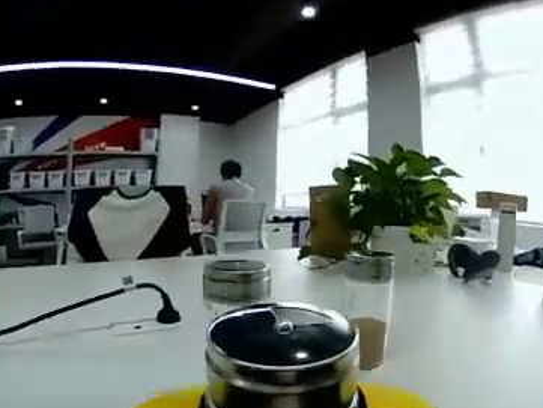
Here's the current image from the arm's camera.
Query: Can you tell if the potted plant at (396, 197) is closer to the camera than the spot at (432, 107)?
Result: Yes.
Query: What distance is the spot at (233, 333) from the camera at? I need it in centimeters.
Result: 8.3 cm.
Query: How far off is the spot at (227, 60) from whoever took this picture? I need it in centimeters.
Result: 389.6 cm.
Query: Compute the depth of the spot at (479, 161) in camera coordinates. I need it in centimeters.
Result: 202.2 cm.
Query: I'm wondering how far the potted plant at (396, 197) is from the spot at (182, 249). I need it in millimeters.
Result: 710 mm.
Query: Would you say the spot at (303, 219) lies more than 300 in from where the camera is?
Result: No.
